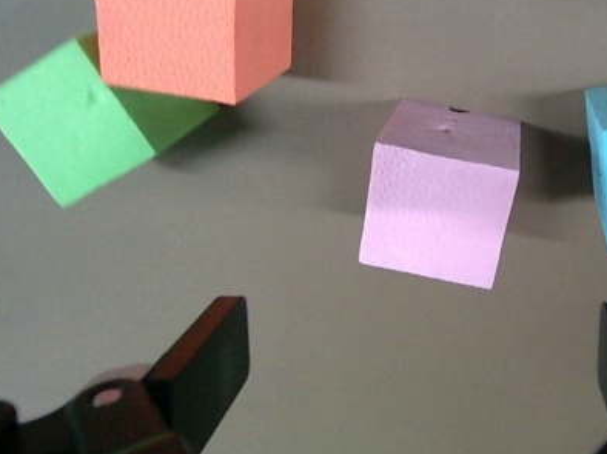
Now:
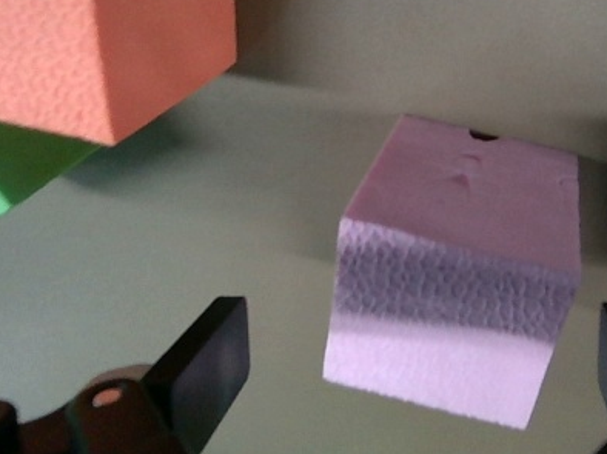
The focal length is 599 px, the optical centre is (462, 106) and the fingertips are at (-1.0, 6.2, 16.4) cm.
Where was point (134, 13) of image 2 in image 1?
[249, 24]
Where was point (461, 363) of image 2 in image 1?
[449, 241]
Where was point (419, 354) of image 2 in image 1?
[422, 237]
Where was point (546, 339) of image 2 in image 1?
[501, 217]
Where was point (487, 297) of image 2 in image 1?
[464, 191]
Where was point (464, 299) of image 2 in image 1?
[450, 193]
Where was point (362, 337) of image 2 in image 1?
[386, 227]
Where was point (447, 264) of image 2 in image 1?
[439, 170]
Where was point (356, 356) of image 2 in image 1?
[382, 242]
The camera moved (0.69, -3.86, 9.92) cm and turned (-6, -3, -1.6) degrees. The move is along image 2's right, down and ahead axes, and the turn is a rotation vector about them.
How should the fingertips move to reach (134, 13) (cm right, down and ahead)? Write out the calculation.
In image 1: (249, 24)
Lens distortion: small
Corrected for the turn = (249, 24) rotated by (6, 3, 1.6) degrees = (283, -45)
Shift in x = 283 − 134 = 149 px
Pixels from centre = 283 − 462 = -179 px
Depth = (focal length × move right − pixels from centre × move ahead) ÷ shift = (599 × 0.69 − (-179) × 9.92) ÷ 149 = (413.31 − (-1775.68)) ÷ 149 = 2188.99 ÷ 149 = 14.7 cm
Right of the camera = (x − centre x) × depth ÷ focal length = (134 − 462) × 14.7 ÷ 599 = -8.0 cm
Down from the camera = (y − centre y) × depth ÷ focal length = (13 − 106) × 14.7 ÷ 599 = -2.3 cm
From the fingertips = (right, down, depth) − fingertips = (-8.0, -2.3, 14.7) − (-1.0, 6.2, 16.4) = (-7.0, -8.5, -1.7) cm
If I closed now, would that point be between the fingertips? no
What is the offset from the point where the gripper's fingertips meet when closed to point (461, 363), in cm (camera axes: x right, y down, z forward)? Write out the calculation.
In image 1: (449, 241)
Lens distortion: small
Corrected for the turn = (449, 241) rotated by (6, 3, 1.6) degrees = (478, 176)
Shift in y = 176 − 363 = -187 px
Pixels from centre = 176 − 106 = 70 px
Depth = (focal length × move down − pixels from centre × move ahead) ÷ shift = (599 × (-3.86) − 70 × 9.92) ÷ (-187) = (-2312.14 − 694.4) ÷ (-187) = -3006.54 ÷ (-187) = 16.1 cm
Right of the camera = (x − centre x) × depth ÷ focal length = (461 − 462) × 16.1 ÷ 599 = 0.0 cm
Down from the camera = (y − centre y) × depth ÷ focal length = (363 − 106) × 16.1 ÷ 599 = 6.9 cm
From the fingertips = (right, down, depth) − fingertips = (0.0, 6.9, 16.1) − (-1.0, 6.2, 16.4) = (1.0, 0.7, -0.3) cm
If I closed now, would that point be between the fingertips? yes
